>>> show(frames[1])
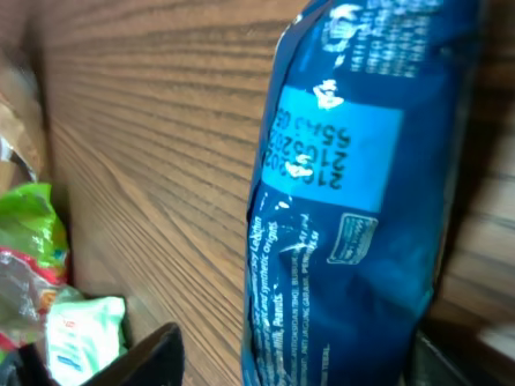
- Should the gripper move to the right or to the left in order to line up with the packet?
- Right
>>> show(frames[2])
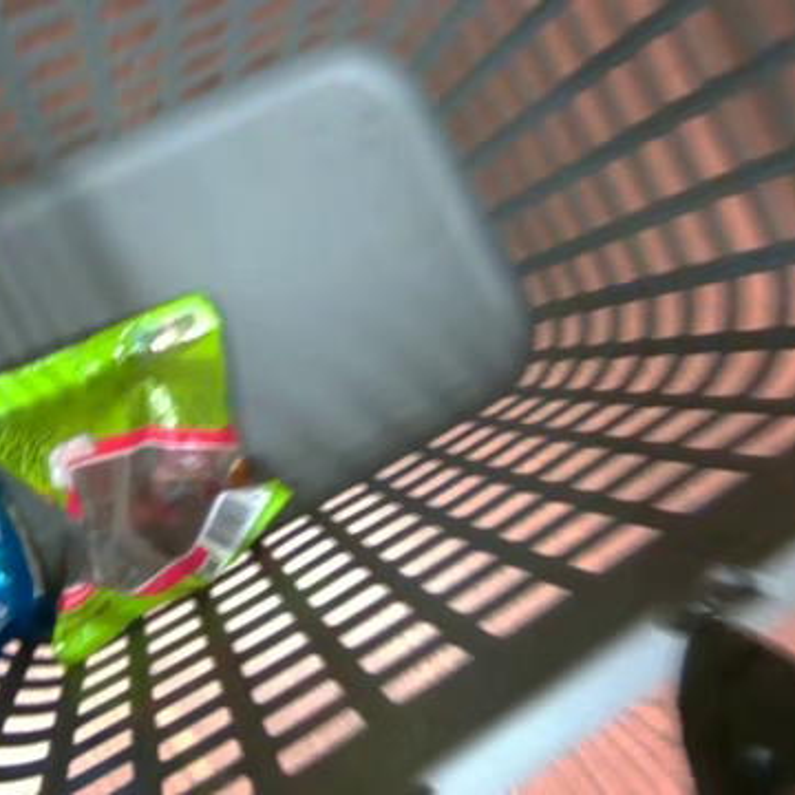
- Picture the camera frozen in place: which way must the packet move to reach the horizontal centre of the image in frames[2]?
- Right
